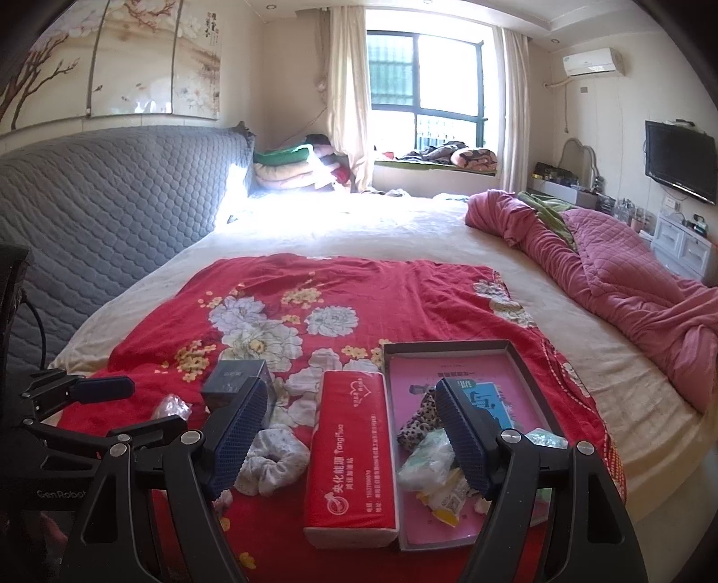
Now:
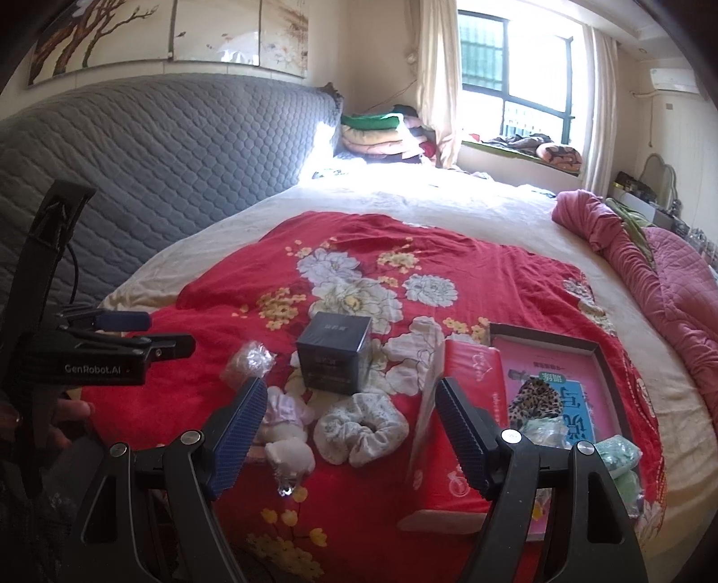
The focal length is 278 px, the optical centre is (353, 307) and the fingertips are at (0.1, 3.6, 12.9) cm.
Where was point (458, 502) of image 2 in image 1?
[339, 519]
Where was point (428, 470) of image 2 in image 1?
[311, 493]
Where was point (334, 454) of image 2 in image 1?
[247, 486]
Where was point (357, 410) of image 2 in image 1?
[262, 445]
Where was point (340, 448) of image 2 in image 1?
[250, 481]
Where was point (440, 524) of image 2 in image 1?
[336, 540]
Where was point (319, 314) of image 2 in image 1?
[221, 363]
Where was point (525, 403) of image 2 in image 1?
[425, 416]
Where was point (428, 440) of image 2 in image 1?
[310, 466]
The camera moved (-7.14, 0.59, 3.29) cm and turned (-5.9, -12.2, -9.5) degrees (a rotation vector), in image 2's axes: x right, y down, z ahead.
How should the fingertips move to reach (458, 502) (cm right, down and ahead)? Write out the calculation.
Match in image 1: (339, 519)
Lens distortion: too large to triangulate
Depth ≈ 14.5 cm
Right of the camera ≈ 7.2 cm
Down from the camera ≈ 13.3 cm
From the fingertips = (right, down, depth) - fingertips = (7.2, 13.3, 14.5) - (0.1, 3.6, 12.9) = (7.1, 9.7, 1.6) cm
Between the fingers? no
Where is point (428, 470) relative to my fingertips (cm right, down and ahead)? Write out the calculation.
Match in image 1: (311, 493)
Lens distortion: too large to triangulate
Depth ≈ 17.1 cm
Right of the camera ≈ 5.4 cm
Down from the camera ≈ 11.9 cm
From the fingertips = (right, down, depth) - fingertips = (5.4, 11.9, 17.1) - (0.1, 3.6, 12.9) = (5.3, 8.3, 4.2) cm
Between the fingers? no
